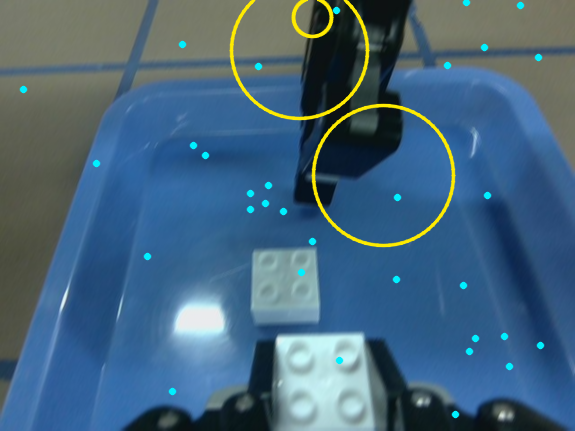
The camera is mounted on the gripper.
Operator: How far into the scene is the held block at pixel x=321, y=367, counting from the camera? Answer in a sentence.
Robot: Seen from the camera, the held block at pixel x=321, y=367 lies at a depth of 13.9cm.
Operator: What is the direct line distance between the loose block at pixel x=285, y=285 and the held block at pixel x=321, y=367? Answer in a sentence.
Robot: Going straight from the loose block at pixel x=285, y=285 to the held block at pixel x=321, y=367 covers 6.3cm.
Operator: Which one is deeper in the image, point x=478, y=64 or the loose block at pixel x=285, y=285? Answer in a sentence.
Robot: Ranking the loose block at pixel x=285, y=285 and point x=478, y=64 by depth, the farther comes out as point x=478, y=64.
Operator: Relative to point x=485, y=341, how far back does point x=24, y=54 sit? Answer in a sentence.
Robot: Relative to the camera, point x=24, y=54 is deeper than point x=485, y=341 by 15.9cm.
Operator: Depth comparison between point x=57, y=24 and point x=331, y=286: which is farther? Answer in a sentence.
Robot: From the camera's viewpoint, the farther of point x=57, y=24 and point x=331, y=286 is point x=57, y=24.
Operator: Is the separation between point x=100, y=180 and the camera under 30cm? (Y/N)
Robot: Y
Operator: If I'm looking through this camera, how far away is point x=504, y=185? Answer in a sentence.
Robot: Point x=504, y=185 appears at a camera distance of 24.8cm.
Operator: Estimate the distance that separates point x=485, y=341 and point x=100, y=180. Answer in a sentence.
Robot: Going straight from point x=485, y=341 to point x=100, y=180 covers 21.7cm.
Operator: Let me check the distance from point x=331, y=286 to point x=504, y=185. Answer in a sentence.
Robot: A string stretched from point x=331, y=286 to point x=504, y=185 would measure 12.3cm.
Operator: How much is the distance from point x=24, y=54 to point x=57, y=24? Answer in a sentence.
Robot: distance from point x=24, y=54 to point x=57, y=24 is roughly 4.7cm
